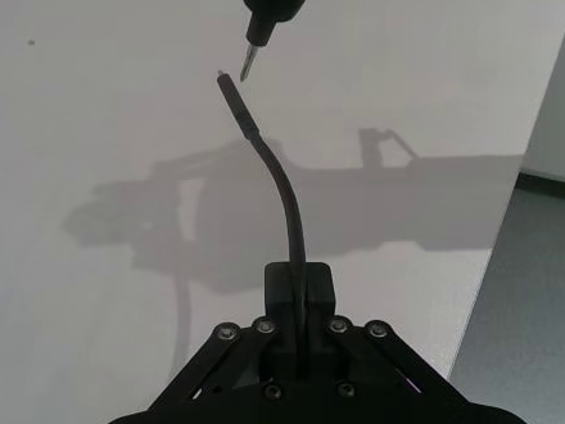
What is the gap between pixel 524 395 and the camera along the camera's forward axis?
100.6 centimetres

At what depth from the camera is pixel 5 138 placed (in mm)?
301

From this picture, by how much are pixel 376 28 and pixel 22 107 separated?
0.24 m

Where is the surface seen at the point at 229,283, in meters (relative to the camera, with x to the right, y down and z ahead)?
(-0.026, 0.034, 0.242)

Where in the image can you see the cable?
(284, 197)

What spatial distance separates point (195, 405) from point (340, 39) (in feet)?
0.99

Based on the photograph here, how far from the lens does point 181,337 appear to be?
0.23m

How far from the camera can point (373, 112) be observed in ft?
1.03

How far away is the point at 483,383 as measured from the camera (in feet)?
3.36

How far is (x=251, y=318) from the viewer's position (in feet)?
0.76

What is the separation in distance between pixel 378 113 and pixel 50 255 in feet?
0.66

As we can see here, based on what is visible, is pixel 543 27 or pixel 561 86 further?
pixel 561 86

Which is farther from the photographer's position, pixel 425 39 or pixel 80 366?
pixel 425 39

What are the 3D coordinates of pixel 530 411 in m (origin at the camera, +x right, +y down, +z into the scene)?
(0.499, 0.401, 0.985)

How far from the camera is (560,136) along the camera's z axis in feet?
3.91

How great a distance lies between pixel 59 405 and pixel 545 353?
1.10 meters

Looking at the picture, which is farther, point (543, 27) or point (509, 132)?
point (543, 27)

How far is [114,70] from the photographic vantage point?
0.34 metres
